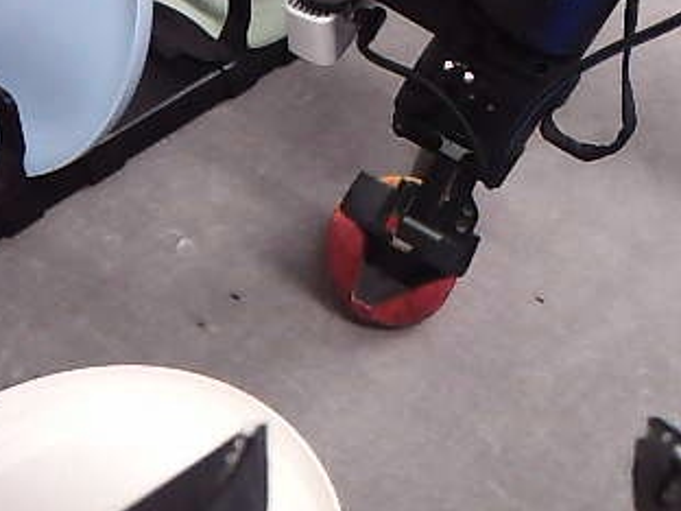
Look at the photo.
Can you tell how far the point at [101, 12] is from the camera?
I'd say 53.0 centimeters.

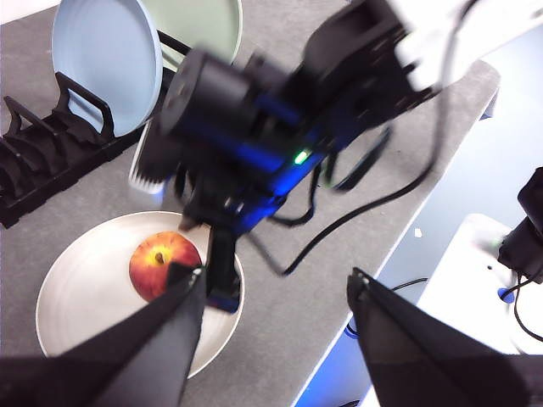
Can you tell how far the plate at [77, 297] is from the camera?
I'd say 40.3 centimeters.

